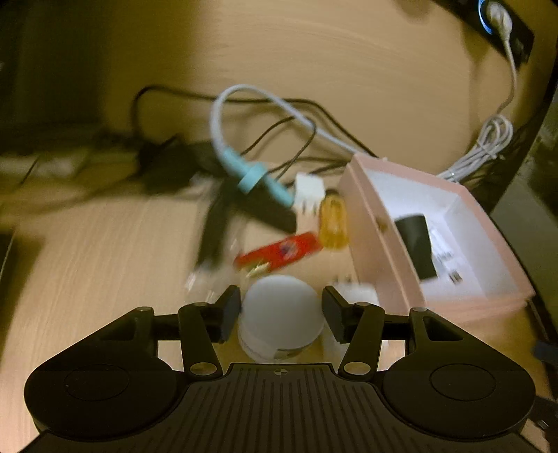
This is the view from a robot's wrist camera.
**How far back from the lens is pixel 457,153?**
35.6 centimetres

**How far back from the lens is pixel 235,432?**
4.0 centimetres

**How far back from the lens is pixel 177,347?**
15.3 centimetres

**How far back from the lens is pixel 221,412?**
4.5 centimetres

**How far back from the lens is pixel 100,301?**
16.3 centimetres

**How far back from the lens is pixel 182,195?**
26.8 centimetres

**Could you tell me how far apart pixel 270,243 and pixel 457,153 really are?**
35.9 centimetres

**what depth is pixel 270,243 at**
24.8 centimetres

